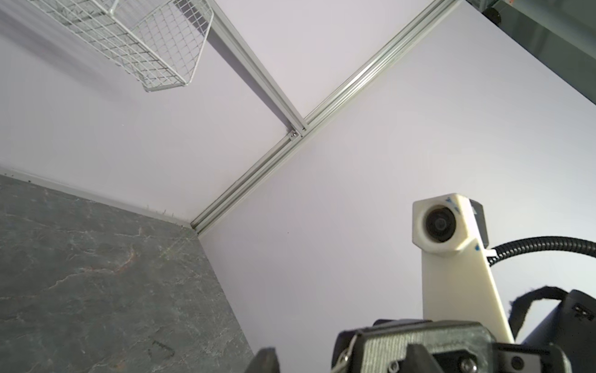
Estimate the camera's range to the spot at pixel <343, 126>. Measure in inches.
33.1 inches
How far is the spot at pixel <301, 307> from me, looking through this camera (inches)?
28.7 inches
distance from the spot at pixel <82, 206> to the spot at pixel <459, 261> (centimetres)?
63.3 centimetres
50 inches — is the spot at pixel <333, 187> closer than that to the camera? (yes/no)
yes
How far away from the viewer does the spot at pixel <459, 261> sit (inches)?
6.8 inches
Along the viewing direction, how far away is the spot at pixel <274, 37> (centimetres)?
62.6 centimetres
